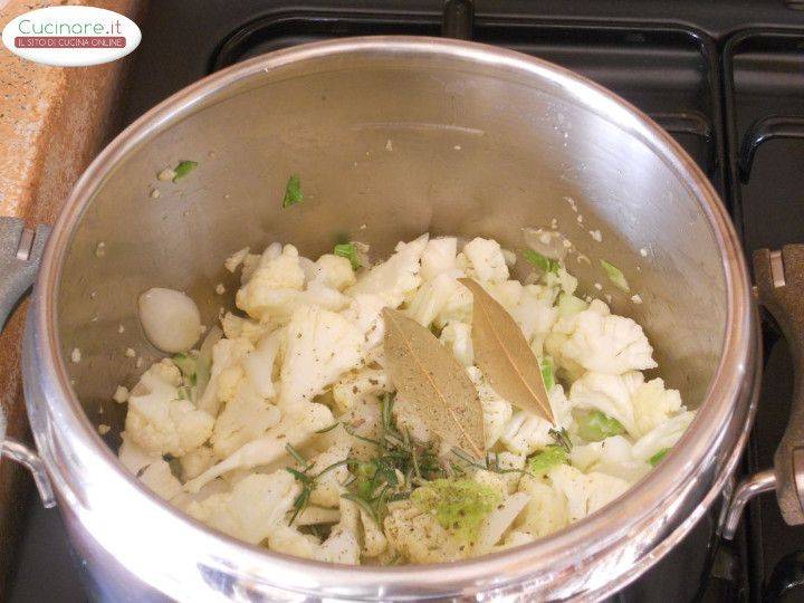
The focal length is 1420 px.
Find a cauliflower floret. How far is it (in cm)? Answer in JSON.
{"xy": [270, 442], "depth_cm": 54.0}
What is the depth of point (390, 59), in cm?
54.2
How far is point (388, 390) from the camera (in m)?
0.557
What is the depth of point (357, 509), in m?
0.516
